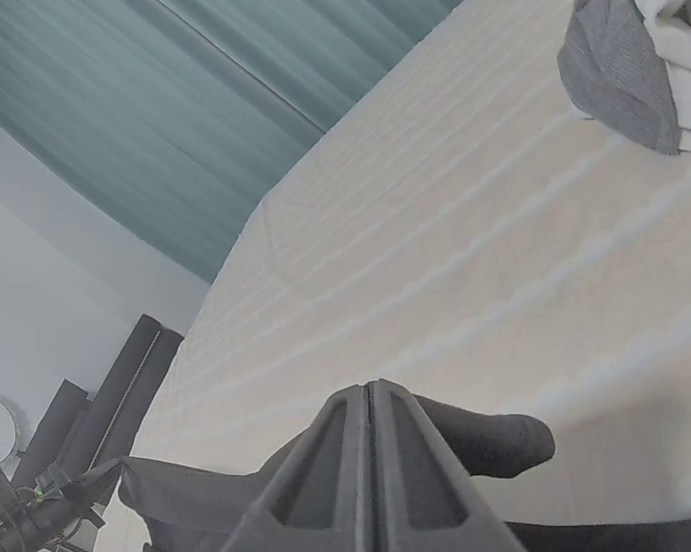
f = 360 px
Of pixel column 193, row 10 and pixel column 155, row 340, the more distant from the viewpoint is pixel column 155, row 340.
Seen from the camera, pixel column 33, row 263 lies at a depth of 6.5 feet.
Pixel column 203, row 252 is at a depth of 8.1 feet.
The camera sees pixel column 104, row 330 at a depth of 7.2 feet.
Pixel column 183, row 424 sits 2.3 feet from the camera.
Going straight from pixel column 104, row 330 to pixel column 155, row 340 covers 1.1 feet.
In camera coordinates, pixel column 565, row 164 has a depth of 0.9 feet.
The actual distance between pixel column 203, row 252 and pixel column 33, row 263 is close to 3.8 feet.
